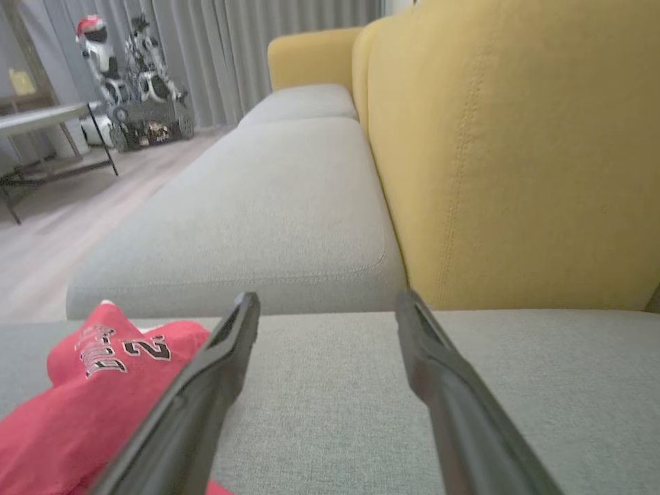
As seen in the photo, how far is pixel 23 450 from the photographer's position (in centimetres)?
15.9

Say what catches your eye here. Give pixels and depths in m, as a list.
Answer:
- garment (82, 405): 0.180 m
- table (0, 130): 1.553 m

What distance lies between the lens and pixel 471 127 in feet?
1.138

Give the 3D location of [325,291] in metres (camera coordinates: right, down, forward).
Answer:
(-0.007, 0.065, 0.489)

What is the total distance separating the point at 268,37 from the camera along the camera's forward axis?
3185mm

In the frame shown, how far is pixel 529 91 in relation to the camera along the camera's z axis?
1.041ft

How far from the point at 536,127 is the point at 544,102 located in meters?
0.022

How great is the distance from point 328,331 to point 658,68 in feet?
1.247

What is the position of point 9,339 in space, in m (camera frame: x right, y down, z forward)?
(-0.371, 0.106, 0.366)

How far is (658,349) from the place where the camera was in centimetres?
29.1

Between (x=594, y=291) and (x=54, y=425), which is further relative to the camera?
(x=594, y=291)

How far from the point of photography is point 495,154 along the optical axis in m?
0.346

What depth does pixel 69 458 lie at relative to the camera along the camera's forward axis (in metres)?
0.164

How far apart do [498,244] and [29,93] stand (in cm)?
329.0

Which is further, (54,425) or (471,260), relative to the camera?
(471,260)

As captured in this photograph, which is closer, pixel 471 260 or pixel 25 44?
pixel 471 260

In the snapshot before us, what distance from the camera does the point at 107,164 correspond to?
2228mm

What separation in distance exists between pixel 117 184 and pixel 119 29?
1954mm
